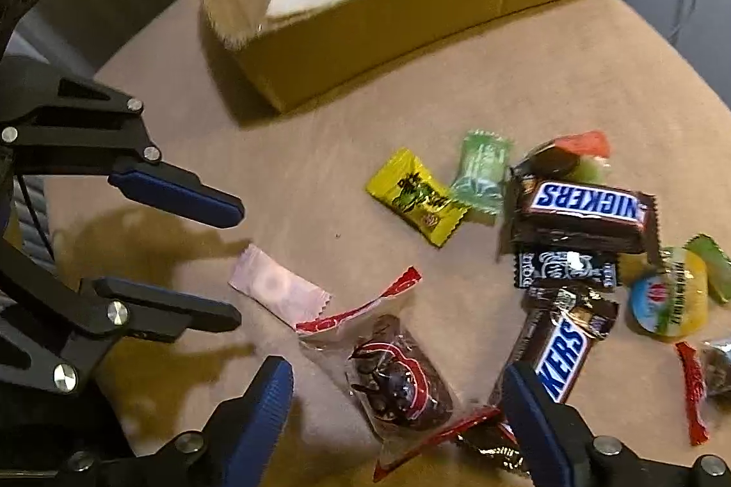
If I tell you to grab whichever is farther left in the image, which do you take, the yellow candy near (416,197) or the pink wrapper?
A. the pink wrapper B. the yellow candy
A.
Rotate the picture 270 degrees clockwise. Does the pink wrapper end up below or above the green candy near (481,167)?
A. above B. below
B.
